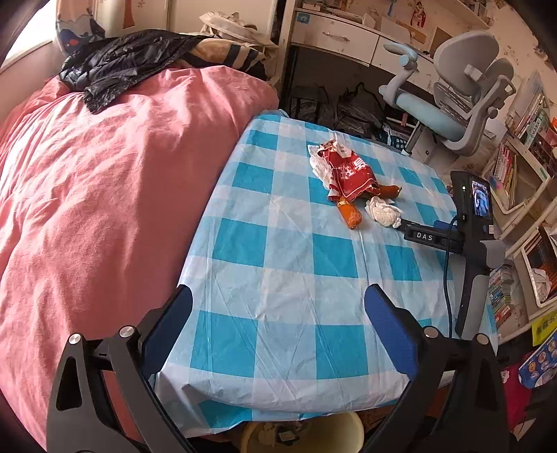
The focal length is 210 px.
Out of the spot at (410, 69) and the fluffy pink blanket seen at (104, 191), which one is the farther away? The spot at (410, 69) is further away.
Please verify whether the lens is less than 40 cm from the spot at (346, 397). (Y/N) Y
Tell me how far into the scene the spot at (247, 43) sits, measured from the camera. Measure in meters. It's roughly 0.640 m from the lens.
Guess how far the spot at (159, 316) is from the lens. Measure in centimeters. Approximately 7.7 cm.
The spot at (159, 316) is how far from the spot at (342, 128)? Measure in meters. Close to 1.486 m.
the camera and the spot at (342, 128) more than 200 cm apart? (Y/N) N
